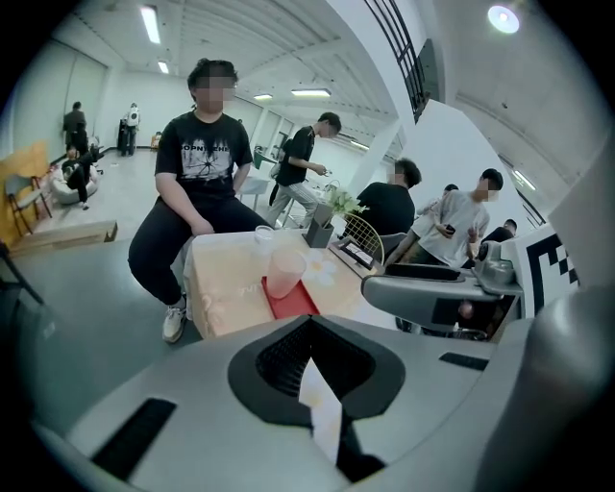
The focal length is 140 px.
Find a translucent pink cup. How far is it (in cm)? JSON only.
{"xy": [285, 273], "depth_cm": 26.7}
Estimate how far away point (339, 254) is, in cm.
57.6
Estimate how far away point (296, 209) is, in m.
2.948
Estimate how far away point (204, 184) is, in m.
0.557
